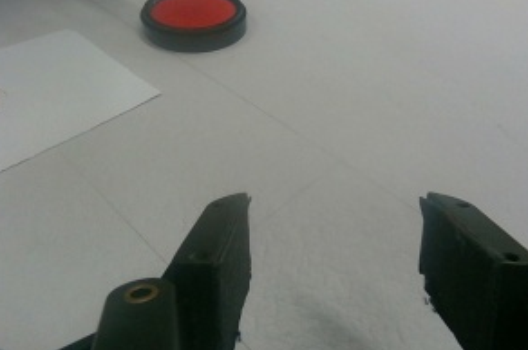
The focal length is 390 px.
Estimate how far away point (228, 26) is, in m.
0.248
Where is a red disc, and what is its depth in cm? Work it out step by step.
Location: (190, 9)
Opposite edges: (152, 9), (235, 9)
Size in pixels = 235 - 152 = 83 px
Physical size ≈ 5.4 cm
Distance from the camera = focal length × physical size / size in pixels = 390 × 5.4 / 83 = 25.4 cm
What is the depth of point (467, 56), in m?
0.263
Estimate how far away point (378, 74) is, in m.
0.243
